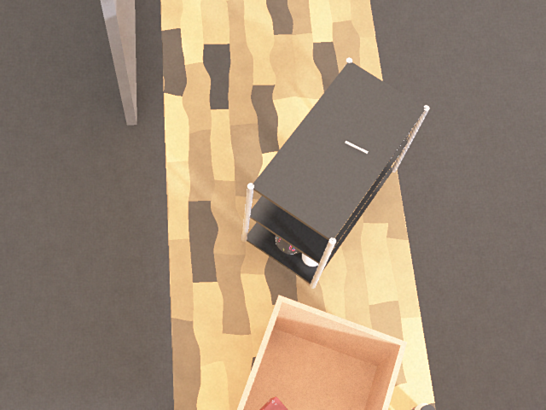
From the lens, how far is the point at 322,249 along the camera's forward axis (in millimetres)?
1551

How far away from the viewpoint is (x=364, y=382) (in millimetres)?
1605

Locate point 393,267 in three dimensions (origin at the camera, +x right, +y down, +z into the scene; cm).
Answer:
(27.7, 14.4, 171.3)

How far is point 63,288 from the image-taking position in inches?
92.16

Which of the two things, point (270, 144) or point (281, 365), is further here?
point (270, 144)

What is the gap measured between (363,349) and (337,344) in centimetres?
6.3

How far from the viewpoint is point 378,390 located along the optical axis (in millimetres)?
1489

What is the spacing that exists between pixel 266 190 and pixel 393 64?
4.859 ft

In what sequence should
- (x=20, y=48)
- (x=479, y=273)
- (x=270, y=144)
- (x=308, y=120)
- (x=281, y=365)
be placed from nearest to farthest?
(x=308, y=120)
(x=281, y=365)
(x=270, y=144)
(x=479, y=273)
(x=20, y=48)

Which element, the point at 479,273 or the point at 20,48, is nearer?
the point at 479,273

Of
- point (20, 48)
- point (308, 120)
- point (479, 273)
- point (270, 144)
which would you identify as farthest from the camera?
point (20, 48)

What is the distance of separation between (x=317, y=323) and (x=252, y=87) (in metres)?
0.667

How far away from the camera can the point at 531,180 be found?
2615 millimetres

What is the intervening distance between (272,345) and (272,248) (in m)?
0.219

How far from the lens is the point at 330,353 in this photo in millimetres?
1623

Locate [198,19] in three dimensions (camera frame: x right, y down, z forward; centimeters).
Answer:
(-19.3, -48.0, 193.2)

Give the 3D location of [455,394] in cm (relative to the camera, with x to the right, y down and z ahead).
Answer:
(56.3, 58.4, 230.9)

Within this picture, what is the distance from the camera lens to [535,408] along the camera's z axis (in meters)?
2.311

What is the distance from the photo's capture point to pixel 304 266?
1688 mm

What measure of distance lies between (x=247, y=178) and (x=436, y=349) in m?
0.972

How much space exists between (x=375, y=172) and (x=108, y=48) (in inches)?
60.60

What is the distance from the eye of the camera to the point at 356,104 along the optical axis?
4.994 ft

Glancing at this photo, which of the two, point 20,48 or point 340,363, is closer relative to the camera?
point 340,363
